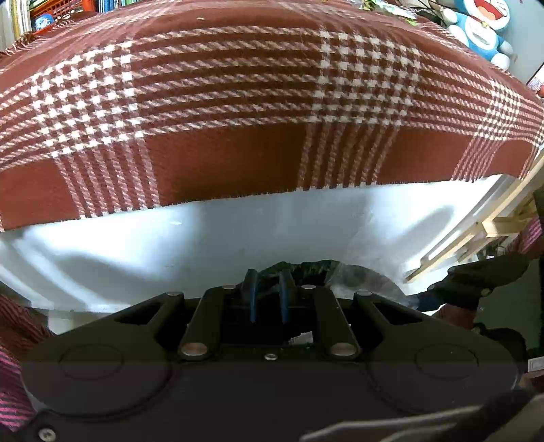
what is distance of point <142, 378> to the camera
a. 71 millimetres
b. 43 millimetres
b
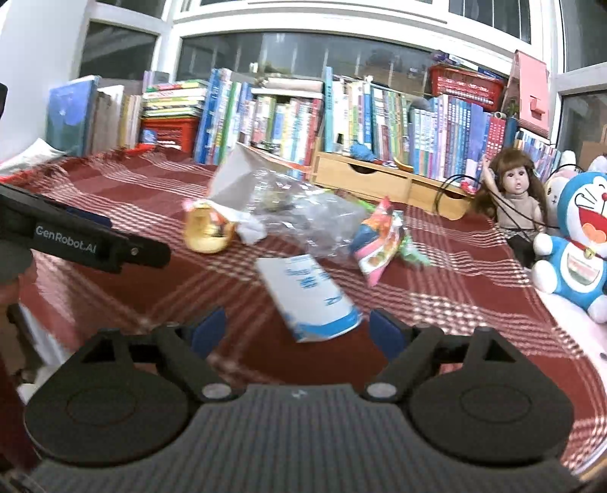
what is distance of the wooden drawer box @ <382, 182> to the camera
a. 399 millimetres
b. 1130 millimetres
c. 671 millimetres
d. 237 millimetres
c
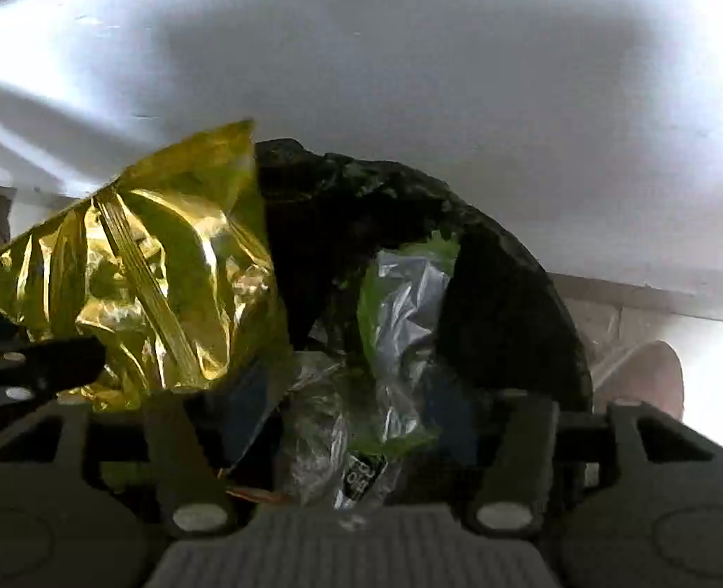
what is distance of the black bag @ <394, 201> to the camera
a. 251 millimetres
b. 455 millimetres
a
